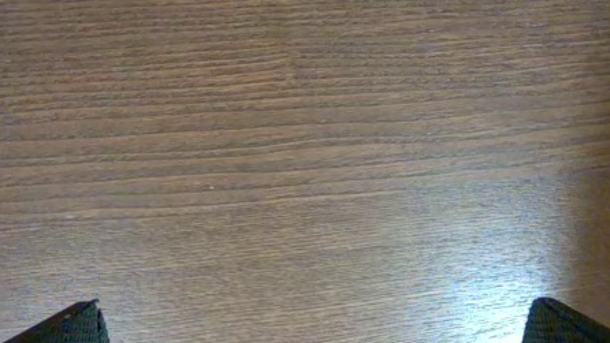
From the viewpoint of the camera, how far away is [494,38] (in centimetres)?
18.2

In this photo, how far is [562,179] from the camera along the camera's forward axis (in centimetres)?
20.0

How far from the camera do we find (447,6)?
0.177 metres

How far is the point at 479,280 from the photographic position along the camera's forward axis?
21.0 cm

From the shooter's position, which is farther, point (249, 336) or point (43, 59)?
point (249, 336)

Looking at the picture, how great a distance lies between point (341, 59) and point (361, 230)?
7.5 centimetres

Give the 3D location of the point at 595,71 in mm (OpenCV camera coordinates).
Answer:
(128, -44, 189)

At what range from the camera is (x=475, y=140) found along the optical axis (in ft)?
0.631

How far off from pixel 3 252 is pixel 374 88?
6.63 inches

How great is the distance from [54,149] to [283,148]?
91 mm

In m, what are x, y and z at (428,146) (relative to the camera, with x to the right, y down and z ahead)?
(0.054, -0.011, 0.191)

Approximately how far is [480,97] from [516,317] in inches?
4.43

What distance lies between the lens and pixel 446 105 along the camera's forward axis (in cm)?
18.7

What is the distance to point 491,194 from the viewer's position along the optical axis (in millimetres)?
199

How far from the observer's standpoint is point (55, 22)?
0.167 meters

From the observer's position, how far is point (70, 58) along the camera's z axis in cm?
17.1

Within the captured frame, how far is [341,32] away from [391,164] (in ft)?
0.196

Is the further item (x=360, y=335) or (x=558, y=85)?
(x=360, y=335)

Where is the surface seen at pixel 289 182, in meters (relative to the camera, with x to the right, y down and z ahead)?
(-0.006, 0.005, 0.190)

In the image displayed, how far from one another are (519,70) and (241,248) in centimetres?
14.2
